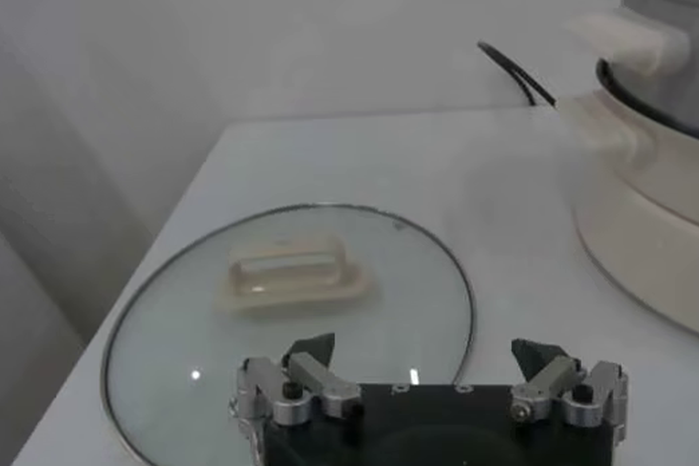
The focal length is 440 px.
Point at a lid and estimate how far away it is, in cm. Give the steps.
Location: (347, 272)
Endpoints: (110, 419), (448, 249)
Size in the image = sqrt((448 - 110)^2 + (419 - 249)^2) = 378 px
Real size: about 28.4 cm
Depth = focal length * real size / size in the image = 440 * 28.4 / 378 = 33.1 cm
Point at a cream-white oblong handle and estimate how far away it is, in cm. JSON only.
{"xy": [638, 42], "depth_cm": 25.3}
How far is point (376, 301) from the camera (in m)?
0.36
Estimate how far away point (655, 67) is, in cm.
25.4
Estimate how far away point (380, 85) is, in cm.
62.5
